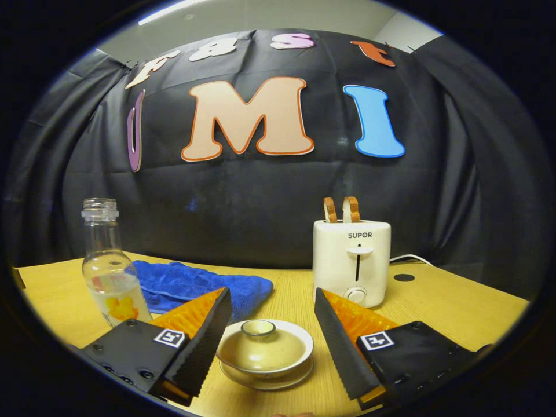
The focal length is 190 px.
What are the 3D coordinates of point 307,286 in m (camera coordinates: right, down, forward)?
(0.069, 0.209, 0.394)

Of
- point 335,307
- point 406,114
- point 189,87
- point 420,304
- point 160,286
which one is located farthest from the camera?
point 189,87

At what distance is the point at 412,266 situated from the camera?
428mm

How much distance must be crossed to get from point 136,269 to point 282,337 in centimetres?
42.4

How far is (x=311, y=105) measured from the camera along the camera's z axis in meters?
0.46

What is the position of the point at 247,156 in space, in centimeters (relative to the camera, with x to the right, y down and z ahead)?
(-8.4, -16.1, 47.7)

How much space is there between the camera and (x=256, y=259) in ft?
1.75

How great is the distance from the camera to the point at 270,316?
0.26 meters

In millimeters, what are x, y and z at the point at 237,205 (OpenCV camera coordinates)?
(-113, -10, 500)

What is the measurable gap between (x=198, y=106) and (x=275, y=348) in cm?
65.2

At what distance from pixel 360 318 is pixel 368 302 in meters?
0.21

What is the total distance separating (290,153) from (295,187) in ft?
0.35

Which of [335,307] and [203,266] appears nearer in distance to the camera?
[335,307]

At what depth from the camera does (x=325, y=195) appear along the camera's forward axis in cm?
48.2

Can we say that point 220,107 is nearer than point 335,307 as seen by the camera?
No

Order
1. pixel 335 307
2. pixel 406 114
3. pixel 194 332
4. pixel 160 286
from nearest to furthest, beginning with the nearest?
pixel 194 332 → pixel 335 307 → pixel 160 286 → pixel 406 114

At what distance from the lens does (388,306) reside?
24.7 cm

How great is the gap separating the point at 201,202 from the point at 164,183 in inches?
6.06

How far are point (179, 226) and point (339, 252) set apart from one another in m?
0.48

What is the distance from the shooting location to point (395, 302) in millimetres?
252

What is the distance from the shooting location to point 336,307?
0.11 metres

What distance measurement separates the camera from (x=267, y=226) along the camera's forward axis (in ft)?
1.66

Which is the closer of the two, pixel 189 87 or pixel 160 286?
pixel 160 286
